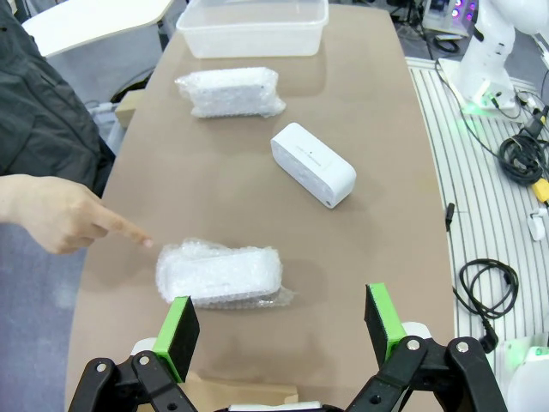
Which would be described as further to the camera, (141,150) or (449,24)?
(449,24)

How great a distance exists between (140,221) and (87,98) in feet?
7.244

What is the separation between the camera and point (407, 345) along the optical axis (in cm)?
9.2

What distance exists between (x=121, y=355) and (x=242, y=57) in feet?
2.104

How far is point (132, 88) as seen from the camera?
191.5 centimetres

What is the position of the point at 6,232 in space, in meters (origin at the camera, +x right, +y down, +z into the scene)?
(-1.878, 0.147, 1.576)

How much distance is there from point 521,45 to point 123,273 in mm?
3536

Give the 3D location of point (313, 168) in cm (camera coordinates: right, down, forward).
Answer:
(5.1, -5.9, 43.1)

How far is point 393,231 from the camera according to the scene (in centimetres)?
45.8

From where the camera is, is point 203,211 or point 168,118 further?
point 168,118

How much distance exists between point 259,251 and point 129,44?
9.186 ft

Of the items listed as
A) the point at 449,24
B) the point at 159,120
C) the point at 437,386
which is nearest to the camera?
the point at 437,386

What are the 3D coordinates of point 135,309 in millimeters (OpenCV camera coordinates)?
(-216, 150, 427)

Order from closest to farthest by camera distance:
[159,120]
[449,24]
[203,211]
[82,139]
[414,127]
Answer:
[203,211] → [414,127] → [159,120] → [82,139] → [449,24]

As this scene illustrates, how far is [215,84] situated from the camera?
0.509 metres

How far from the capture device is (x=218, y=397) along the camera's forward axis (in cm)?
36.6

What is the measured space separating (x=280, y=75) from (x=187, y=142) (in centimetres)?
24.5

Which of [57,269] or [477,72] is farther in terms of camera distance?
[57,269]

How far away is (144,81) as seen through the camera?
6.465 feet

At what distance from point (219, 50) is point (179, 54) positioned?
0.416 feet

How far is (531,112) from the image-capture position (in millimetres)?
722

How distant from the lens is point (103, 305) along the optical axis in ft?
1.411

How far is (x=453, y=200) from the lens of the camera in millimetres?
615
